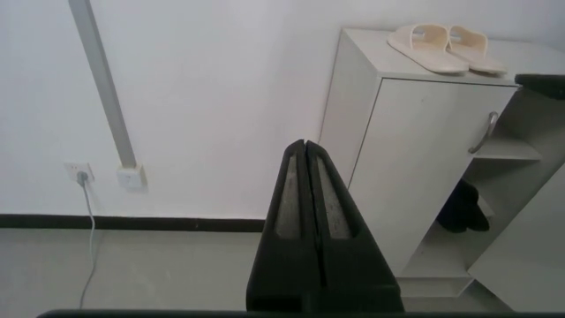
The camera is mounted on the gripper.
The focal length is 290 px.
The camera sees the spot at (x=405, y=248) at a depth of 30 inches.
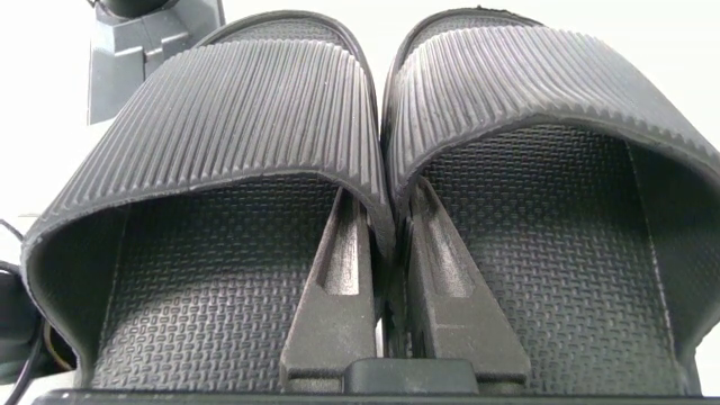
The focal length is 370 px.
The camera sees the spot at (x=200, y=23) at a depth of 15 inches.
